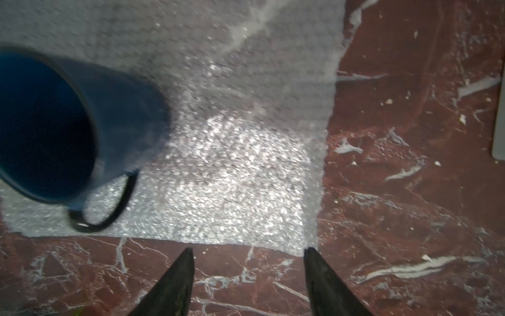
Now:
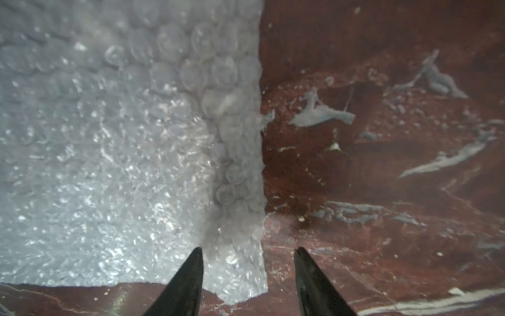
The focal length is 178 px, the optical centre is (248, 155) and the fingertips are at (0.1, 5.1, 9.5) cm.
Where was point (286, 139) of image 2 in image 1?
[331, 158]
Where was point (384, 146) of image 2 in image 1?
[376, 164]
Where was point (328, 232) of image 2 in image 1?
[350, 210]
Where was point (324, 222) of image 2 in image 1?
[348, 204]
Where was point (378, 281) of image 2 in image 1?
[379, 248]
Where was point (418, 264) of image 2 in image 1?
[400, 235]
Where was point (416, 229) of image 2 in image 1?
[397, 211]
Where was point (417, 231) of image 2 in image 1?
[397, 212]
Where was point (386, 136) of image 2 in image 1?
[377, 160]
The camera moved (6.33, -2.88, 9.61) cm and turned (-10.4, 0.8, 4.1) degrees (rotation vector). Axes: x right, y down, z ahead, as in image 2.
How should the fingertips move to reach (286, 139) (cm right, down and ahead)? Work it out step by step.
Match in image 1: (331, 158)
Lens distortion: small
Corrected for the turn = (331, 158) rotated by (10.4, -0.8, -4.1) degrees = (328, 120)
Disparity in x = 328 − 286 = 42 px
Pixels from centre = 328 − 248 = 80 px
Depth = (focal length × move right − pixels from centre × move ahead) ÷ disparity = (178 × 6.33 − 80 × 9.61) ÷ 42 = (1126.74 − 768.8) ÷ 42 = 357.94 ÷ 42 = 8.5 cm
Right of the camera = (x − centre x) × depth ÷ focal length = (286 − 248) × 8.5 ÷ 178 = 1.8 cm
Down from the camera = (y − centre y) × depth ÷ focal length = (139 − 155) × 8.5 ÷ 178 = -0.8 cm
From the fingertips = (right, down, depth) − fingertips = (1.8, -0.8, 8.5) − (0.1, 5.1, 9.5) = (1.7, -5.9, -1.0) cm
Between the fingers? no
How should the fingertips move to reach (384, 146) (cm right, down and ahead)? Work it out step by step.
Match in image 1: (376, 164)
Lens distortion: small
Corrected for the turn = (376, 164) rotated by (10.4, -0.8, -4.1) degrees = (373, 122)
Disparity in y = 122 − 146 = -24 px
Pixels from centre = 122 − 155 = -33 px
Depth = (focal length × move down − pixels from centre × move ahead) ÷ disparity = (178 × (-2.88) − (-33) × 9.61) ÷ (-24) = (-512.64 − (-317.13)) ÷ (-24) = -195.51 ÷ (-24) = 8.1 cm
Right of the camera = (x − centre x) × depth ÷ focal length = (384 − 248) × 8.1 ÷ 178 = 6.2 cm
Down from the camera = (y − centre y) × depth ÷ focal length = (146 − 155) × 8.1 ÷ 178 = -0.4 cm
From the fingertips = (right, down, depth) − fingertips = (6.2, -0.4, 8.1) − (0.1, 5.1, 9.5) = (6.1, -5.5, -1.4) cm
Between the fingers? no
